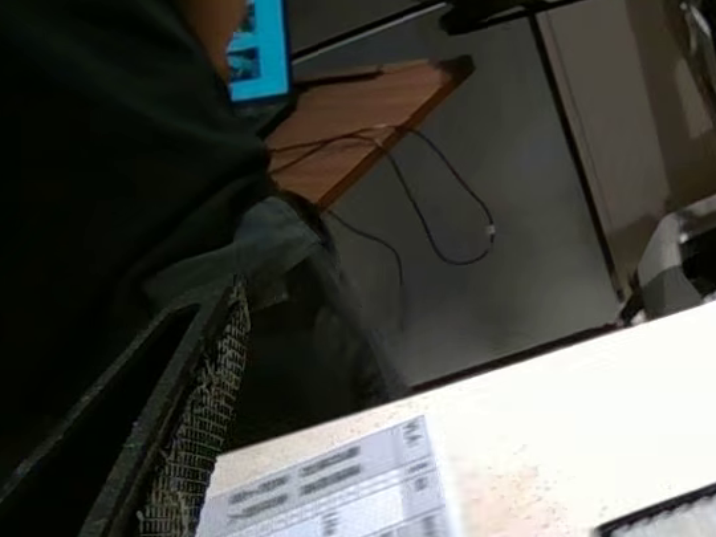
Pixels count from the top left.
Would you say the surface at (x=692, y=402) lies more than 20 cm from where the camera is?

Yes

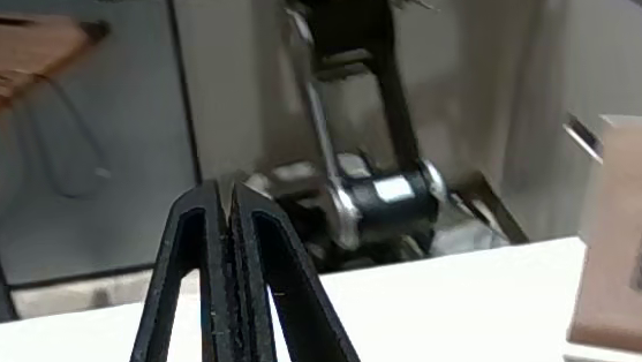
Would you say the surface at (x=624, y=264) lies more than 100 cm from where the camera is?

No

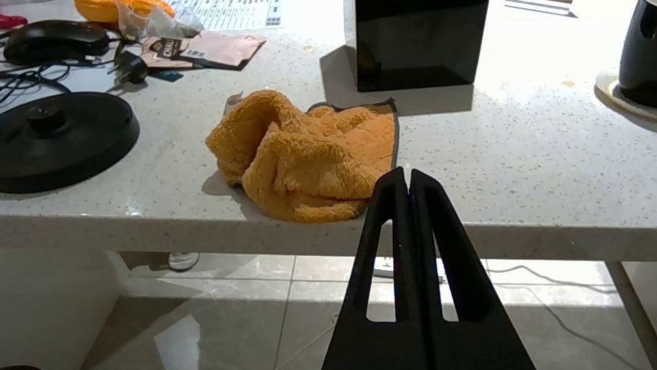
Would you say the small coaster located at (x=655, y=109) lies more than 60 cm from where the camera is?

No

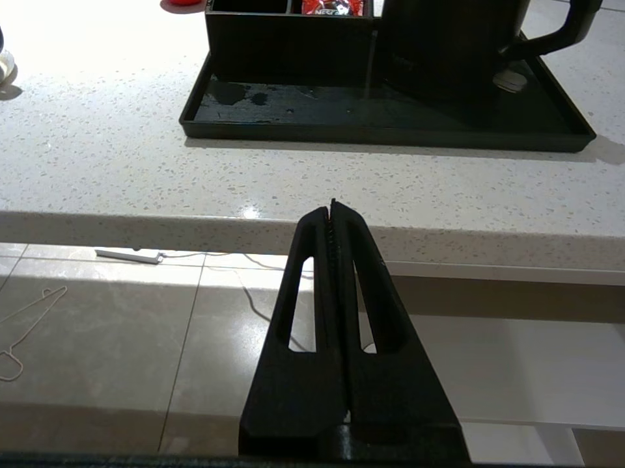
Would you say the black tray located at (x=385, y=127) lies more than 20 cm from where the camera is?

Yes

